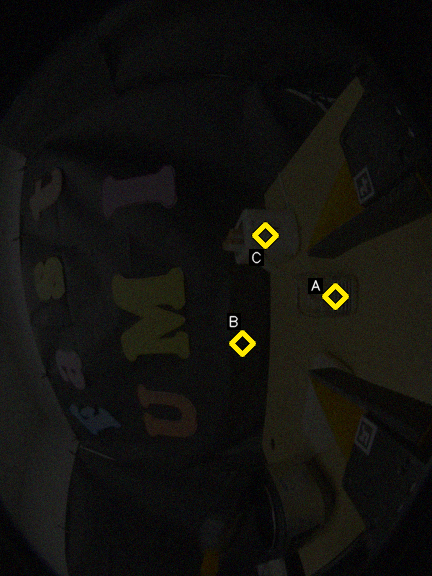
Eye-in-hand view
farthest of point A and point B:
point B
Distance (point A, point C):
29.3 cm
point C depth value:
53.4 cm
